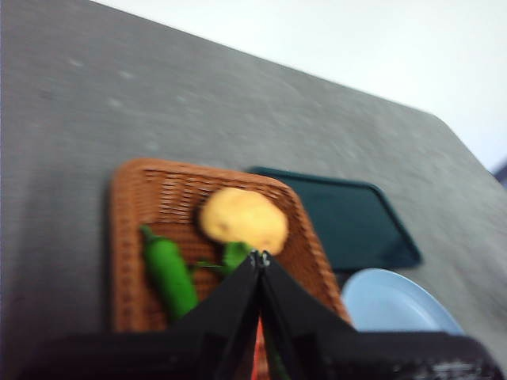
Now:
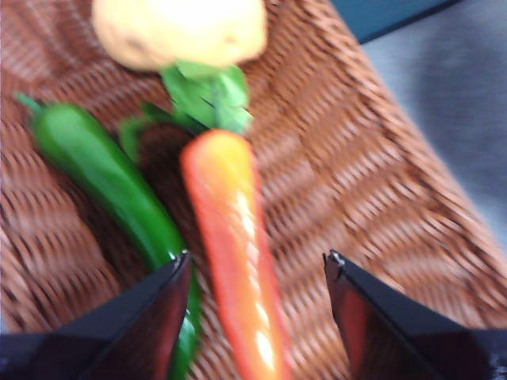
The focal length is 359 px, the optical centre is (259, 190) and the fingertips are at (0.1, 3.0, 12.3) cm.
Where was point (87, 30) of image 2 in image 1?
[187, 209]
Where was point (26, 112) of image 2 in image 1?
[145, 237]
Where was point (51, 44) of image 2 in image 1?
[161, 208]
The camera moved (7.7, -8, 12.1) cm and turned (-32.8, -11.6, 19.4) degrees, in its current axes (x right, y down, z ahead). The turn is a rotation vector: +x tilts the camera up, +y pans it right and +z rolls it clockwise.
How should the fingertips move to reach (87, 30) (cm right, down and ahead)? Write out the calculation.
In image 1: (187, 209)
Lens distortion: small
With the camera's turn undone = (187, 209) rotated by (32.8, 11.6, -19.4) degrees = (230, 5)
Parallax in x = 230 - 87 = 143 px
Pixels from centre = 230 - 259 = -29 px
Depth = (focal length * move right - pixels from centre * move ahead) / parallax = (359 * 7.7 - (-29) * 12.1) / 143 = (2764.3 - (-350.9)) / 143 = 3115.2 / 143 = 21.8 cm
Right of the camera = (x - centre x) * depth / focal length = (87 - 259) * 21.8 / 359 = -10.4 cm
Down from the camera = (y - centre y) * depth / focal length = (30 - 190) * 21.8 / 359 = -9.7 cm
From the fingertips = (right, down, depth) - fingertips = (-10.4, -9.7, 21.8) - (0.1, 3.0, 12.3) = (-10.5, -12.7, 9.5) cm
If I closed now, would that point be between the fingertips? no
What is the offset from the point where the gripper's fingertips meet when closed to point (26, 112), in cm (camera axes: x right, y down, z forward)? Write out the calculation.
In image 1: (145, 237)
Lens distortion: small
With the camera's turn undone = (145, 237) rotated by (32.8, 11.6, -19.4) degrees = (203, 52)
Parallax in x = 203 - 26 = 177 px
Pixels from centre = 203 - 259 = -56 px
Depth = (focal length * move right - pixels from centre * move ahead) / parallax = (359 * 7.7 - (-56) * 12.1) / 177 = (2764.3 - (-677.6)) / 177 = 3441.9 / 177 = 19.4 cm
Right of the camera = (x - centre x) * depth / focal length = (26 - 259) * 19.4 / 359 = -12.6 cm
Down from the camera = (y - centre y) * depth / focal length = (112 - 190) * 19.4 / 359 = -4.2 cm
From the fingertips = (right, down, depth) - fingertips = (-12.6, -4.2, 19.4) - (0.1, 3.0, 12.3) = (-12.7, -7.2, 7.1) cm
If I closed now, would that point be between the fingertips? no
